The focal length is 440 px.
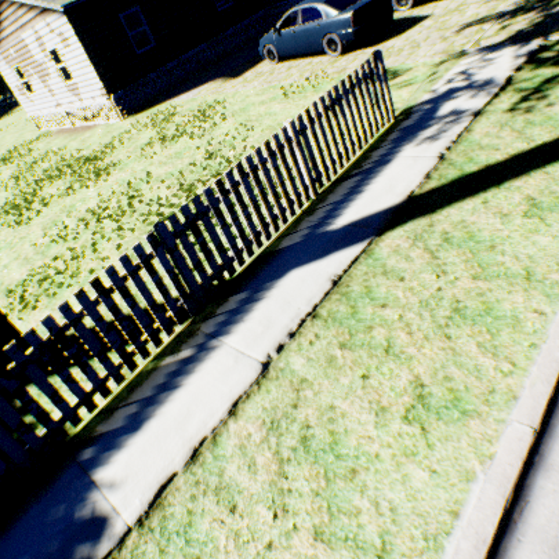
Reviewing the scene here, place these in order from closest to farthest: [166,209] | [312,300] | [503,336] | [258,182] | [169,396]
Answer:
[503,336]
[169,396]
[312,300]
[258,182]
[166,209]

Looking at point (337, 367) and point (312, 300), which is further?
point (312, 300)

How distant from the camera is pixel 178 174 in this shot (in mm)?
9656

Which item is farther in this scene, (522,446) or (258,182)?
(258,182)

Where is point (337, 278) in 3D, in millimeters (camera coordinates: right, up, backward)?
(620, 44, -5097)

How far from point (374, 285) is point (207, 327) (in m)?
1.92

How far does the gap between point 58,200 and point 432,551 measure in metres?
11.6

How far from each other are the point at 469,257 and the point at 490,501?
236 centimetres

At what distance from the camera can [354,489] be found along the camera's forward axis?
3336 millimetres

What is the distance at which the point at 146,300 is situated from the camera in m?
4.93

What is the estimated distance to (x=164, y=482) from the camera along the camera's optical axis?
382 cm

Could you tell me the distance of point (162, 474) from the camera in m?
3.88

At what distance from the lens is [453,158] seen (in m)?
6.22

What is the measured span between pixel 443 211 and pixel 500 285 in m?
1.38

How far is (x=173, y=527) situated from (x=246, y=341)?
183 centimetres

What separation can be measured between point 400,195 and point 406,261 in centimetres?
139

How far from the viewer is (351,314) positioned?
15.1 feet

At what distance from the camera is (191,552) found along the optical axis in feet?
10.9

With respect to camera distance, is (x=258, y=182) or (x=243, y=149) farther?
(x=243, y=149)

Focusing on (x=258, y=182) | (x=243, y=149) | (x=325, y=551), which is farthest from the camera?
(x=243, y=149)

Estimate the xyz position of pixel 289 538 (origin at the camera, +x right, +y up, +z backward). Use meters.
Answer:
(0.04, -1.72, -3.22)

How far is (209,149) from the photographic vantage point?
34.0ft

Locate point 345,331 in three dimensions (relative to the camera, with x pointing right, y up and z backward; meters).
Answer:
(0.61, -0.48, -4.45)
